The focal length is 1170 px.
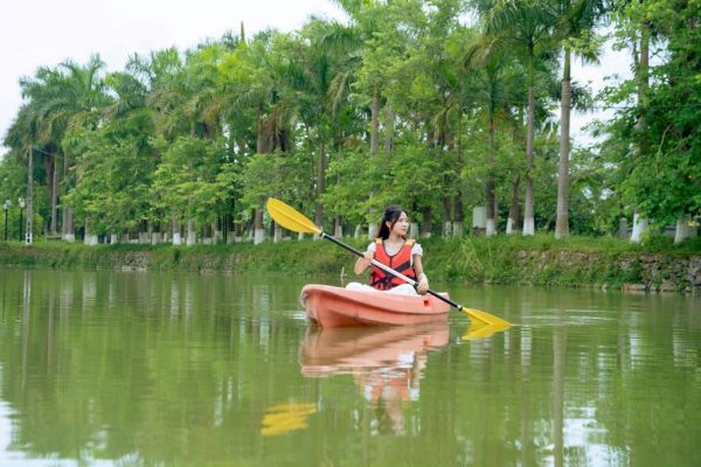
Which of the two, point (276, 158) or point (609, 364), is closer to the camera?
point (609, 364)

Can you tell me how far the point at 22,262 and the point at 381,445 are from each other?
212ft

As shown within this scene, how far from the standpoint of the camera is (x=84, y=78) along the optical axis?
72188 mm

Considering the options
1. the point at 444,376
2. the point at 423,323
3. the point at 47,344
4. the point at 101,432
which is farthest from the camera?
the point at 423,323

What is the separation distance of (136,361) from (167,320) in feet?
19.4

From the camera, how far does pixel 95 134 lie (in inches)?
2596

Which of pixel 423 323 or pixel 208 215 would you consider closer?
pixel 423 323

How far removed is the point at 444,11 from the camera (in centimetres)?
4078

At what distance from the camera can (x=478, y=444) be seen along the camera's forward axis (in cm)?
647

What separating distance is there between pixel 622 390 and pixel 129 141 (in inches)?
2298

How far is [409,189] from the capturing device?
40.5 metres

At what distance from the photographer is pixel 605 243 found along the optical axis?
33781 mm

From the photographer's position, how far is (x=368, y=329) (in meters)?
14.9

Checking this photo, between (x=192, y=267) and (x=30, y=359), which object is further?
(x=192, y=267)

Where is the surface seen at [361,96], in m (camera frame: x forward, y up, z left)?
(42.62, 4.99, -0.40)

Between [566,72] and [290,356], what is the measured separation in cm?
2563

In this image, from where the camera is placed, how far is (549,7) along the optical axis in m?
35.1

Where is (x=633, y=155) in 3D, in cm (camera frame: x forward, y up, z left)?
(2988, 198, -722)

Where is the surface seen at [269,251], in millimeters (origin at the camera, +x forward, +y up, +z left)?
(50000, -772, 3462)

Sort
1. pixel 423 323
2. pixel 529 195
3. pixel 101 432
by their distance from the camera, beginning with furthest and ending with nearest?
pixel 529 195, pixel 423 323, pixel 101 432

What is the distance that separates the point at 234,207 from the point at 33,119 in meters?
22.7

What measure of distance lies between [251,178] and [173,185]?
9401mm

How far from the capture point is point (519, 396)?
334 inches
